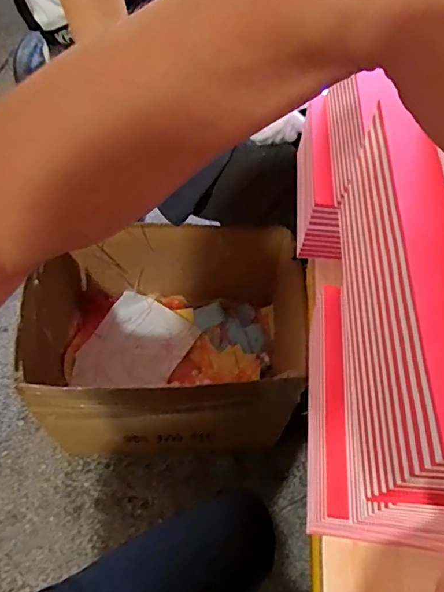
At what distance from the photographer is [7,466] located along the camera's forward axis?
1182 millimetres

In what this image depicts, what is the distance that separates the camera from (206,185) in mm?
832

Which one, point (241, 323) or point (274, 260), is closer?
point (274, 260)

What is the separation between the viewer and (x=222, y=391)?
902mm

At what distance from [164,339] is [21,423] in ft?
1.391

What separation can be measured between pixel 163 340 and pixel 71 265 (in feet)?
1.004

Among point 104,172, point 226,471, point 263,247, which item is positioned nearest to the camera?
point 104,172

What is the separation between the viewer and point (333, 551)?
1.411 ft

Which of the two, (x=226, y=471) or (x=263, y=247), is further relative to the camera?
(x=226, y=471)

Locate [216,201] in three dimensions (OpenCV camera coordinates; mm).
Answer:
(-12, -199, 954)

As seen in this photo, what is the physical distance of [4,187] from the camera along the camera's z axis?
20.8cm

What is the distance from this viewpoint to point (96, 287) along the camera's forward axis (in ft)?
3.947

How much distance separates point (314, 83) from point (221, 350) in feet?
3.700

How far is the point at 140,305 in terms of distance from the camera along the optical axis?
49.49 inches

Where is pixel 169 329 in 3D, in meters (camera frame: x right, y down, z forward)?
(-0.142, 0.087, 1.251)

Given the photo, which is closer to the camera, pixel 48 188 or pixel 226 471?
pixel 48 188

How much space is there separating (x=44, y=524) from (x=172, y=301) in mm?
609

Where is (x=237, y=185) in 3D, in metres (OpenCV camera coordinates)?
(0.031, -0.219, 0.902)

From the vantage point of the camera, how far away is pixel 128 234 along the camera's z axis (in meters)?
1.063

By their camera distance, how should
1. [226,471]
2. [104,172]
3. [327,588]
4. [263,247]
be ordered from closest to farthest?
1. [104,172]
2. [327,588]
3. [263,247]
4. [226,471]

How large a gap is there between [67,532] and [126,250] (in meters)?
0.672

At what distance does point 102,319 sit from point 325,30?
3.944 feet

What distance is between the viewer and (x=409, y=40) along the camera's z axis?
0.107 m
